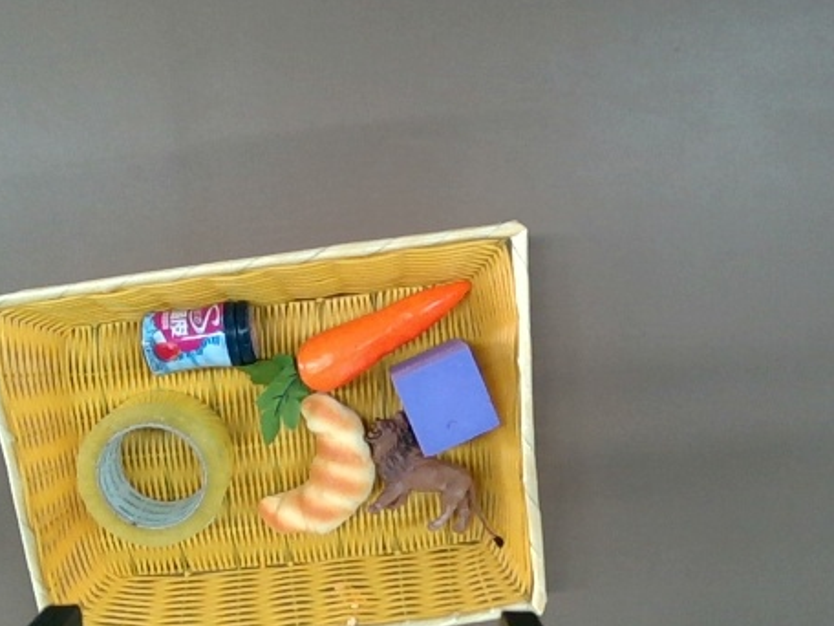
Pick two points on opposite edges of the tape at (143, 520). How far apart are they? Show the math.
True span: about 11.3 cm
Edges: (77, 468), (231, 468)
Span in the image = 231 - 77 = 154 px
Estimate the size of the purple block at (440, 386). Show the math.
True span: about 7.0 cm
Edges: (425, 351), (464, 442)
Span in the image = sqrt((464 - 425)^2 + (442 - 351)^2) = 99 px
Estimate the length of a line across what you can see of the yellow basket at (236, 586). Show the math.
True span: about 38.1 cm
Edges: (13, 490), (531, 417)
Span in the image = sqrt((531 - 13)^2 + (490 - 417)^2) = 523 px
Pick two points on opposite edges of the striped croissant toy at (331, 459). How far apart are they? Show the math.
True span: about 10.4 cm
Edges: (301, 531), (352, 411)
Span in the image = sqrt((352 - 301)^2 + (531 - 411)^2) = 130 px
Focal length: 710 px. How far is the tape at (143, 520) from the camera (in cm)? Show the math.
Distance = focal length * true span / span in the image = 710 * 11.3 / 154 = 52.1 cm
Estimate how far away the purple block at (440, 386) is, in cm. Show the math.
Distance = focal length * true span / span in the image = 710 * 7.0 / 99 = 50.2 cm
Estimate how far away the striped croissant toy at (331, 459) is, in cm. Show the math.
Distance = focal length * true span / span in the image = 710 * 10.4 / 130 = 56.8 cm
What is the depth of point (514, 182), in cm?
53.3
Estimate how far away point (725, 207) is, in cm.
53.5
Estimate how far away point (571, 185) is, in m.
0.533
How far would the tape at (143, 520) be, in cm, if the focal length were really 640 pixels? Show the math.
Distance = focal length * true span / span in the image = 640 * 11.3 / 154 = 47.0 cm
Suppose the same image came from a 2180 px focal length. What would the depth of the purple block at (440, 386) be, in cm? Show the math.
Distance = focal length * true span / span in the image = 2180 * 7.0 / 99 = 154.1 cm
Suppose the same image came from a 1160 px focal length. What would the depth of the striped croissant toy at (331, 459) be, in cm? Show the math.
Distance = focal length * true span / span in the image = 1160 * 10.4 / 130 = 92.8 cm
